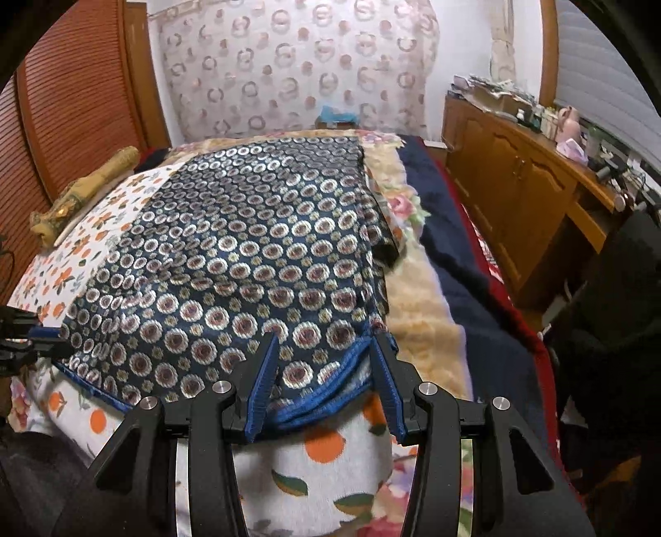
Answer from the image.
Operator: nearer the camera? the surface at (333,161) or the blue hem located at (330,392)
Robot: the blue hem located at (330,392)
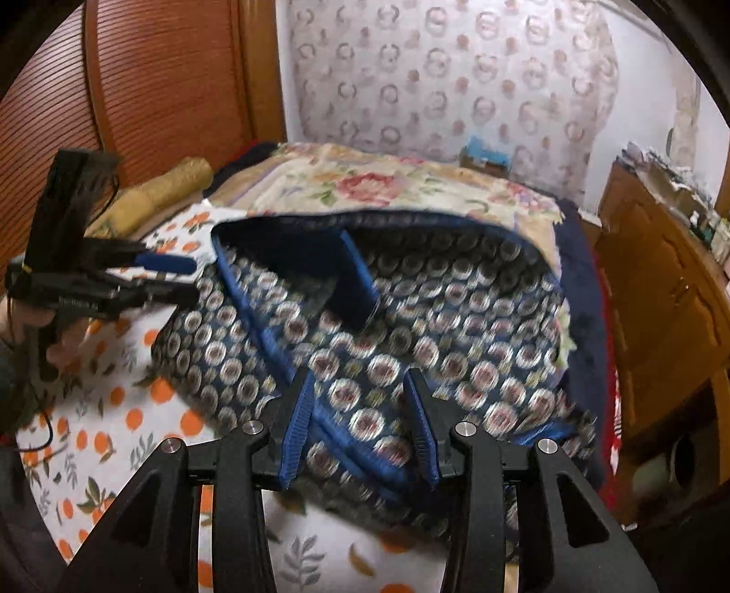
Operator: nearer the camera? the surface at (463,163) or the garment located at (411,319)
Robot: the garment located at (411,319)
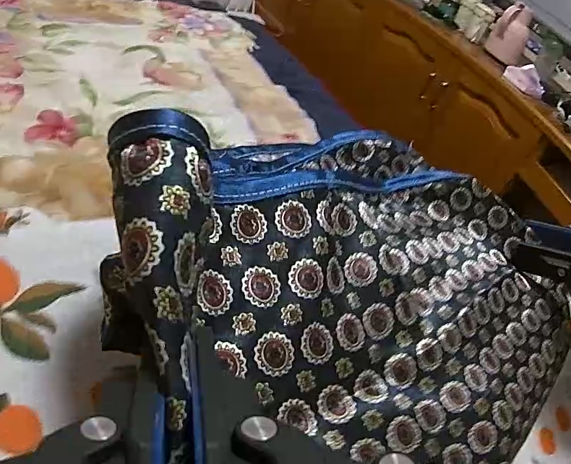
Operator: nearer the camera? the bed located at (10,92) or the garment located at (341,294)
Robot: the garment
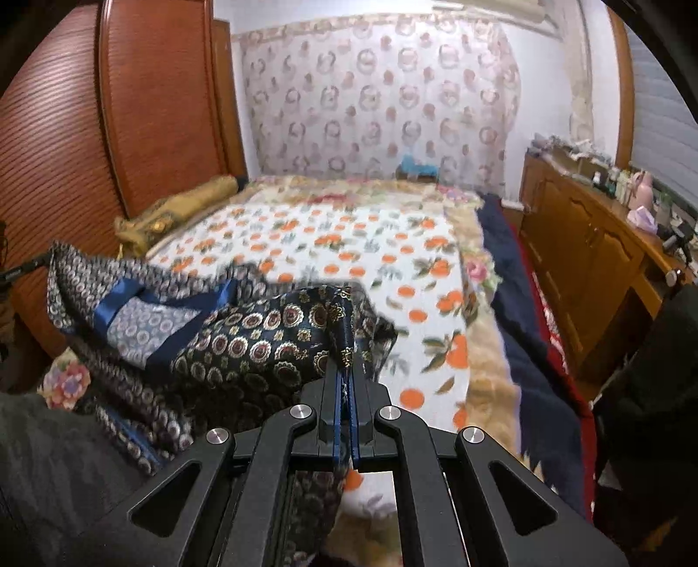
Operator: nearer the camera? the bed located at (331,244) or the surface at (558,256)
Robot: the bed located at (331,244)
